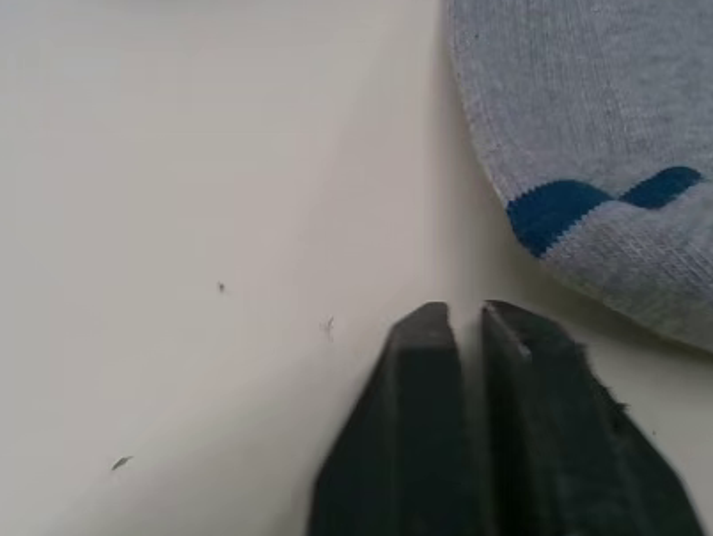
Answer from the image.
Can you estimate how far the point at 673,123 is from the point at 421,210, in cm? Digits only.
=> 5
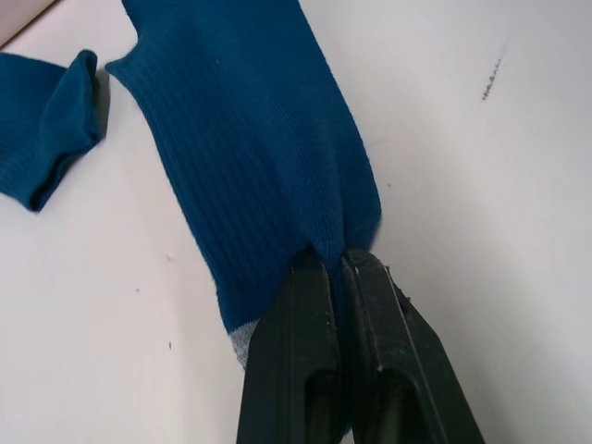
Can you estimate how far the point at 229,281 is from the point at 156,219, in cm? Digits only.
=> 6
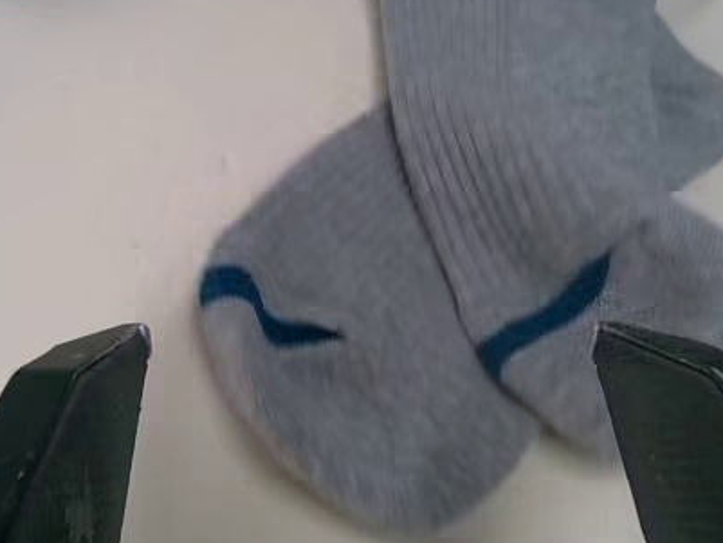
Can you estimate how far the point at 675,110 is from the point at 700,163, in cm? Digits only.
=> 2
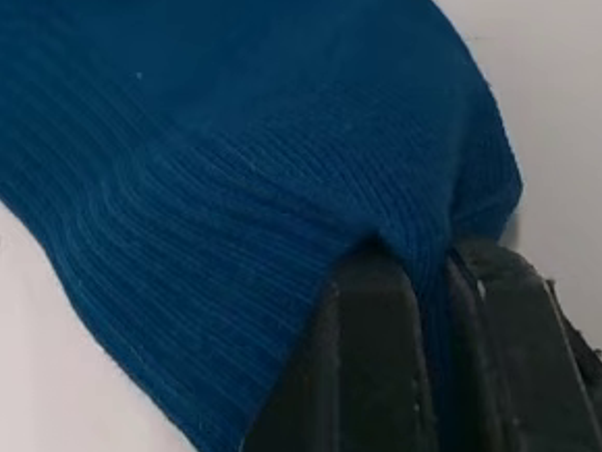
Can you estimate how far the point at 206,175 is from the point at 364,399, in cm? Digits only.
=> 6
